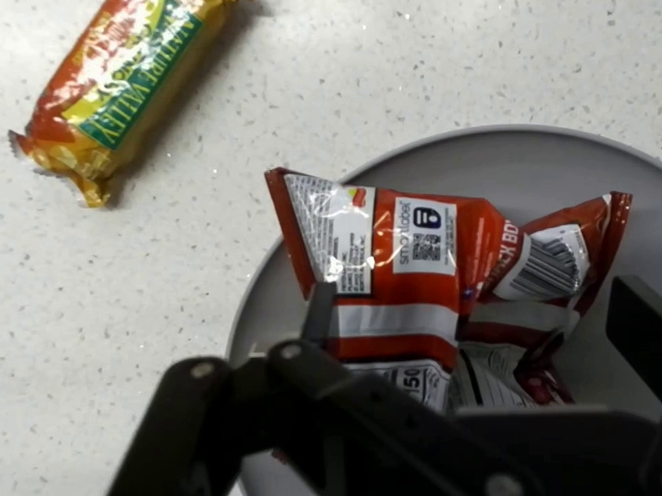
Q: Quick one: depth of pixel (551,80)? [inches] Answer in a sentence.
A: Pixel (551,80) is at a depth of 8.5 inches.
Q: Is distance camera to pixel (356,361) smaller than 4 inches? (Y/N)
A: N.
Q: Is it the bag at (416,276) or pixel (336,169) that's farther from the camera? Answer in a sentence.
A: From the camera's viewpoint, the farther of the bag at (416,276) and pixel (336,169) is pixel (336,169).
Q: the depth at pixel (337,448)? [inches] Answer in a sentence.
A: The depth of pixel (337,448) is 3.9 inches.
